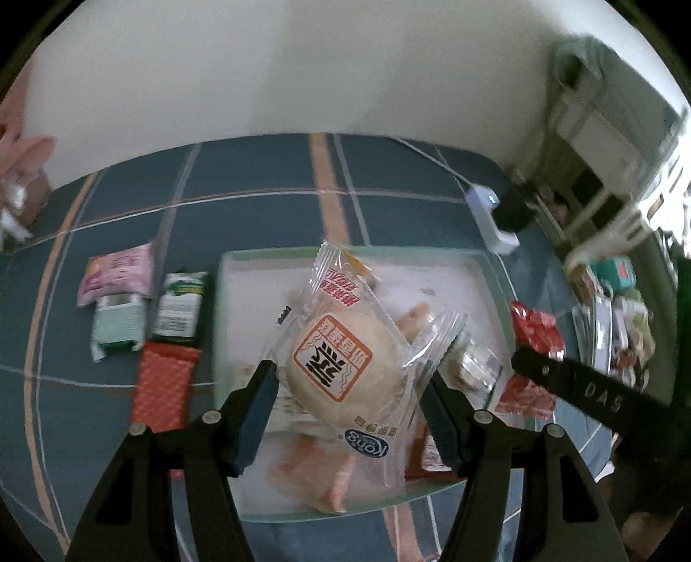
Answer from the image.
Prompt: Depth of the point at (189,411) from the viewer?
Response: 188 mm.

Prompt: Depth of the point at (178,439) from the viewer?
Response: 63 mm.

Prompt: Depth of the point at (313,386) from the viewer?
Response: 104 mm.

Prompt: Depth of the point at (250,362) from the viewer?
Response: 215 mm.

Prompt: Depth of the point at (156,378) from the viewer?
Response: 186 mm.

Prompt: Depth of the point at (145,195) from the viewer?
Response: 283 mm.

